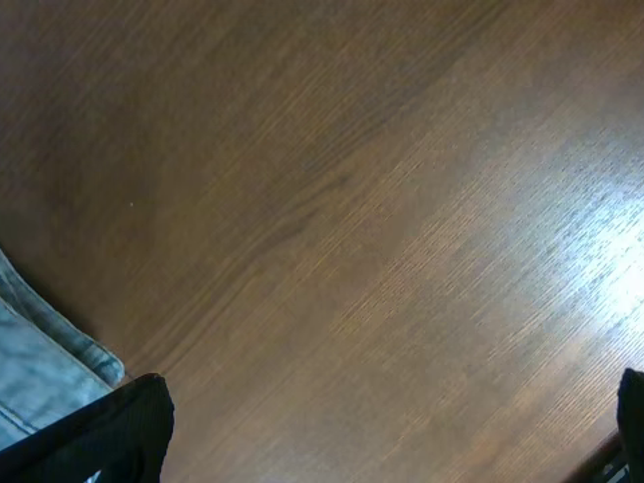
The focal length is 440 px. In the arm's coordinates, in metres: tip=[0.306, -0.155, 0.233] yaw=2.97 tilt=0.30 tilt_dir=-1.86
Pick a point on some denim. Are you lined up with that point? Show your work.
Denim: at (35, 369)
Spot straight below the gripper: (369, 244)
Gap right in the picture ≈ -0.262 m
Gap up in the picture ≈ -0.097 m
Picture right, in the arm's axes = (cos(yaw), sin(yaw)) = (cos(2.97), sin(2.97)) = (-0.985, 0.171)
Picture up, in the arm's axes = (-sin(yaw), cos(yaw)) = (-0.171, -0.985)
Move = gap right · picture right + gap up · picture up = -0.262 · (-0.985, 0.171) + (-0.097) · (-0.171, -0.985) = (0.275, 0.051) m
Target = tip + move = (0.306, -0.155) + (0.275, 0.051) = (0.581, -0.104) m
Distance to move = √(0.275² + 0.051²) = 0.280 m
Lined up (within 0.02 m)? 0.280 ≥ 0.02, so no
